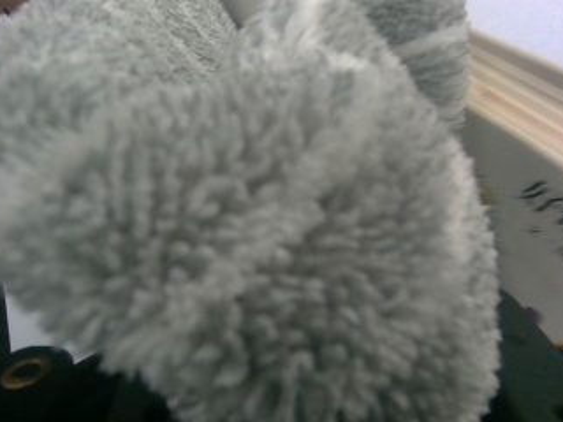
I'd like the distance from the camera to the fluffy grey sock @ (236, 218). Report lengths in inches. 1.9
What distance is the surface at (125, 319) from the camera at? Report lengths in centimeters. 4.7
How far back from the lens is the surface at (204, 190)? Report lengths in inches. 1.9
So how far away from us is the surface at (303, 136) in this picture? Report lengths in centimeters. 4.9
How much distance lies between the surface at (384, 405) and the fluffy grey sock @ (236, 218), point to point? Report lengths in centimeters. 3.2
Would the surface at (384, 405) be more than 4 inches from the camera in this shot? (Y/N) N
